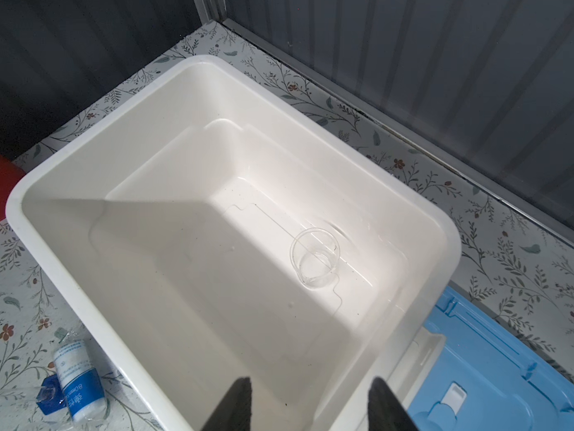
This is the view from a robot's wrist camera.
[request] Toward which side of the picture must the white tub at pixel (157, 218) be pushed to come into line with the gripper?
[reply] right
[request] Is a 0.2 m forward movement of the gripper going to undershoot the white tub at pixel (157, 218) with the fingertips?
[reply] yes
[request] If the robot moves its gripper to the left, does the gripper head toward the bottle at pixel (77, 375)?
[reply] yes
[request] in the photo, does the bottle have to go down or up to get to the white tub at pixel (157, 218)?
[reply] up
